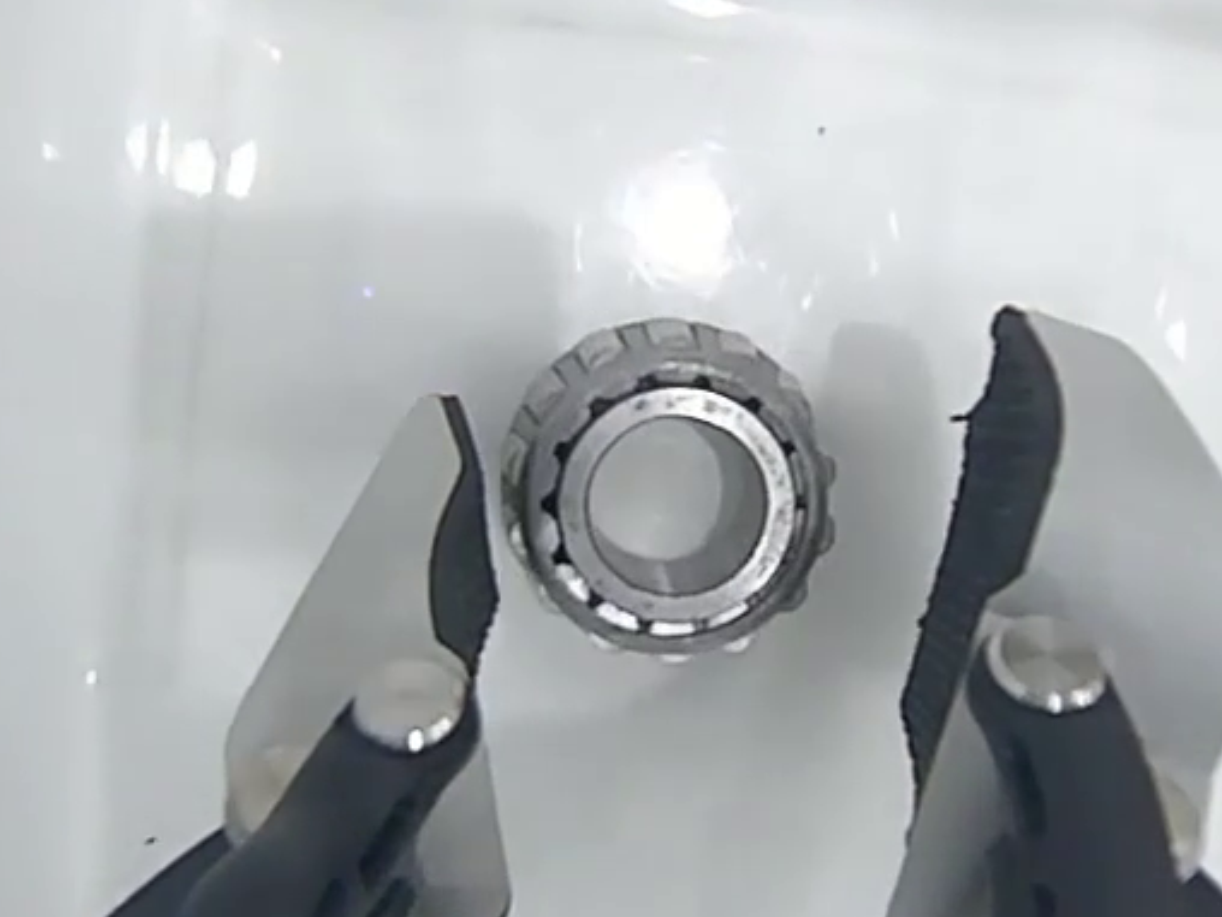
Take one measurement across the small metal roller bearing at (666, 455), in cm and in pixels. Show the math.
Actual size ~ 3.6 cm
Edge pixels: (666, 321), (666, 655)
Apparent size = 655 - 321 = 334 px
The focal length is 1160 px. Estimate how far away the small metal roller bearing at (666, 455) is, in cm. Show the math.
Depth = focal length * actual size / apparent size = 1160 * 3.6 / 334 = 12.5 cm
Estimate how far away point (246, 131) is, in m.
0.130
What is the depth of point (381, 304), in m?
0.133
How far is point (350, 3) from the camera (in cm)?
12.9
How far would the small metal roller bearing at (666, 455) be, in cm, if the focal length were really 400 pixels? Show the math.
Depth = focal length * actual size / apparent size = 400 * 3.6 / 334 = 4.3 cm
